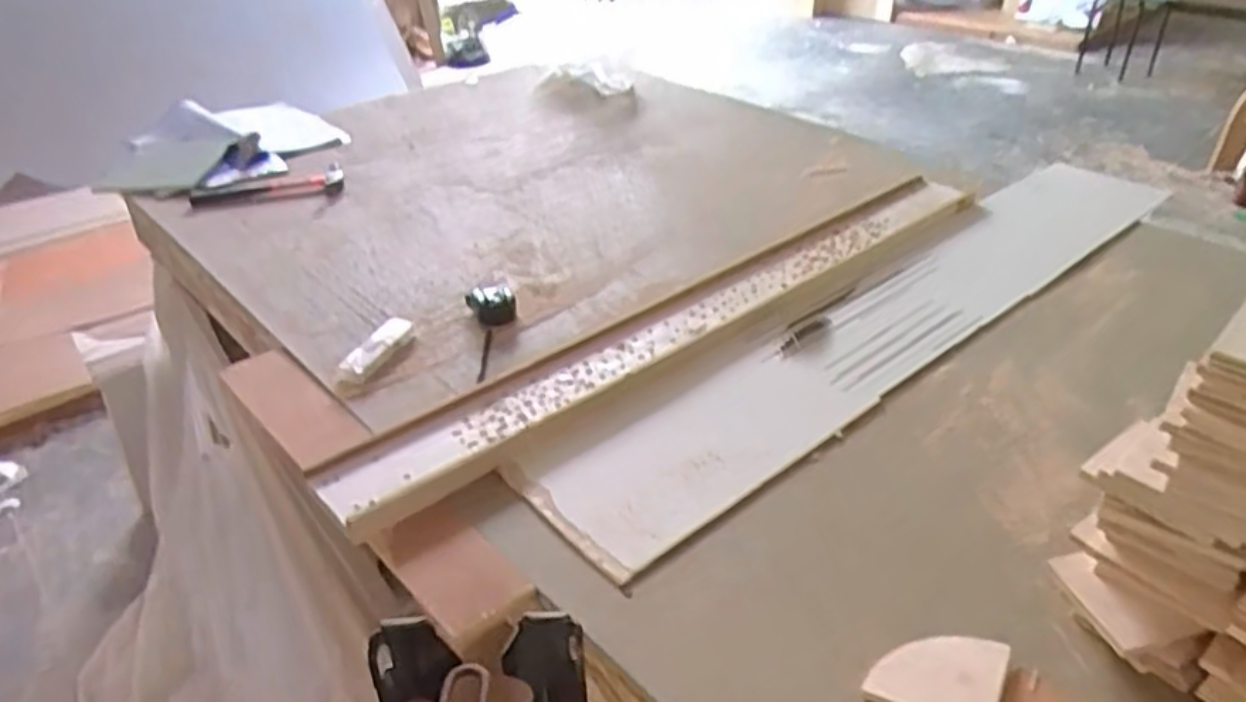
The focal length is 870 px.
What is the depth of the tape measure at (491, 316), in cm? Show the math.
Edge pixels: (471, 289), (484, 379)
Physical size ≈ 12.3 cm
Size in the image = √((484 - 471)² + (379 - 289)²) = 91 px
Depth = focal length · physical size / size in the image = 870 · 12.3 / 91 = 117.6 cm
